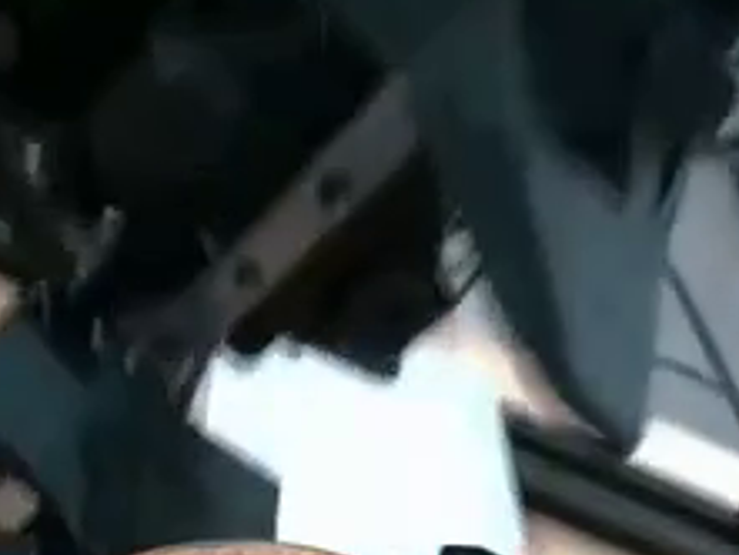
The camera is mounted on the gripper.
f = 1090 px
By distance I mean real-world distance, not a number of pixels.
[INFO] pixel column 299, row 98 / pixel column 28, row 446 distance: 70 mm
[INFO] depth separation pixel column 456, row 135 to pixel column 690, row 406: 3168 mm
[INFO] distance from camera to pixel column 299, row 98: 180 mm
[INFO] pixel column 723, row 362 z-depth: 3686 mm
